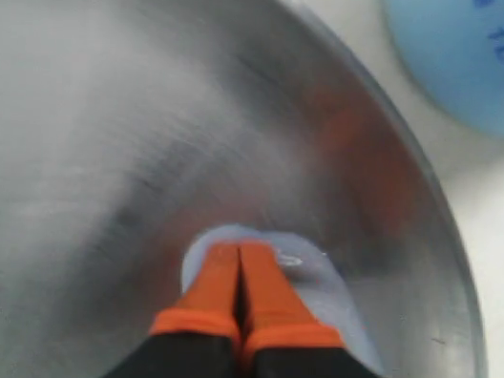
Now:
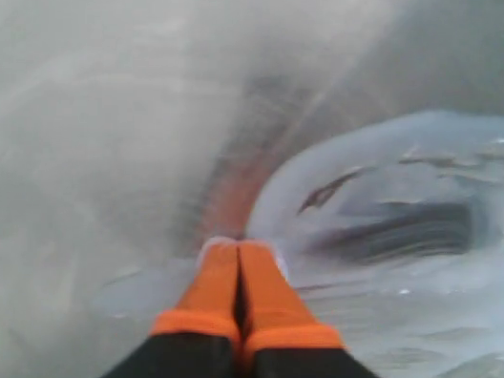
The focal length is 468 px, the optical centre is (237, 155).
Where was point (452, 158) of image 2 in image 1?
hidden
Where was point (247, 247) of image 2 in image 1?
moved
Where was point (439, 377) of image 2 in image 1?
out of view
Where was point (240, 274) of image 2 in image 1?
on the gripper
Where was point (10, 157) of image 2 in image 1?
out of view
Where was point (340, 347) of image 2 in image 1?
on the gripper
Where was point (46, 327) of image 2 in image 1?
out of view
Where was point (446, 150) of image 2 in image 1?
hidden
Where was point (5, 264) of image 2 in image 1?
out of view
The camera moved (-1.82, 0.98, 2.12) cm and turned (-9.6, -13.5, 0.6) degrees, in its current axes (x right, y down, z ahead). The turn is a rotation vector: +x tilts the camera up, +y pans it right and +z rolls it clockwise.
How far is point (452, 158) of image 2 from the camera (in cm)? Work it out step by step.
In image 1: hidden, so can't triangulate
Depth by eye ~ 10.6 cm
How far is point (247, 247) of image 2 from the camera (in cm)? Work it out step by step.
In image 1: it moved, so can't triangulate
Depth by eye ~ 11.2 cm
